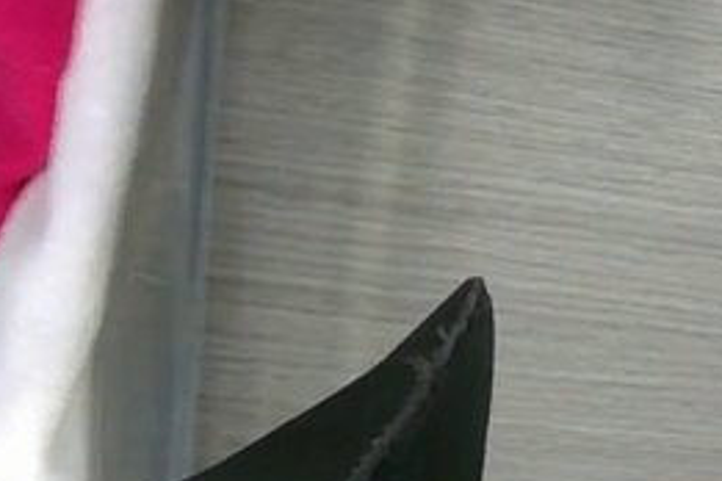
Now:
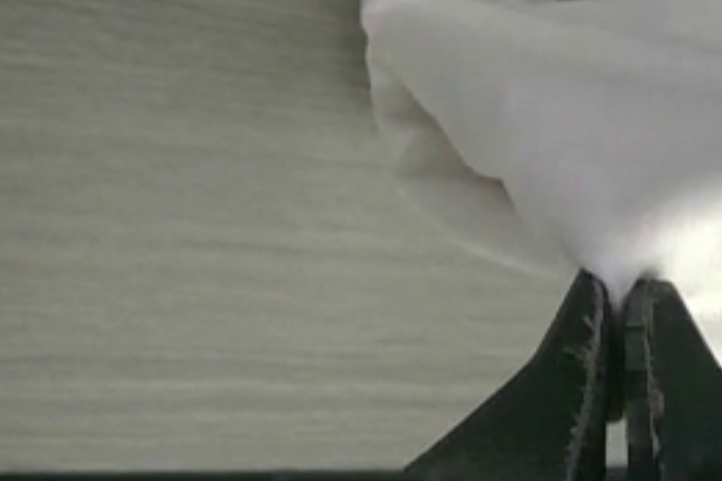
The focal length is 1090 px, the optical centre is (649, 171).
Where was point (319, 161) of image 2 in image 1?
out of view
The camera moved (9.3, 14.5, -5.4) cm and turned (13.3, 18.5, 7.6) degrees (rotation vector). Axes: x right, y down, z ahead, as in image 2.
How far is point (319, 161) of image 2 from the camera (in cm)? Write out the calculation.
In image 1: out of view, so can't triangulate
Estimated depth: about 32.9 cm
